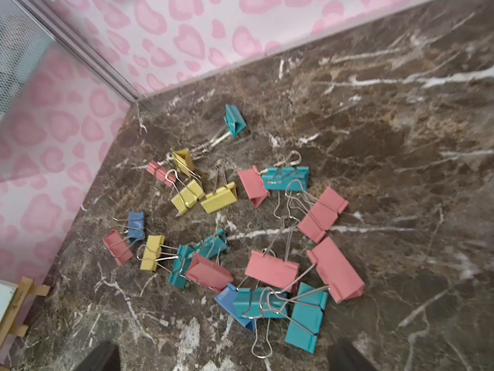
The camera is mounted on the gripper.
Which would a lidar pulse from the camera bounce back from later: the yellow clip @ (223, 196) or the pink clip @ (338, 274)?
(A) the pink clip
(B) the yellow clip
(B) the yellow clip
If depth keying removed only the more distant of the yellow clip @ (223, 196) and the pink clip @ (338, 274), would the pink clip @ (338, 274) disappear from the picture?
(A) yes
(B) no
(B) no
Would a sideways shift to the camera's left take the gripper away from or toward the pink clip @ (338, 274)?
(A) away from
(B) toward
(A) away from
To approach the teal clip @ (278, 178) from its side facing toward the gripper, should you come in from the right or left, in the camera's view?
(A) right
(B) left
(B) left
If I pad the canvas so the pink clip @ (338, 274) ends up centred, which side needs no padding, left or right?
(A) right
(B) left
(B) left
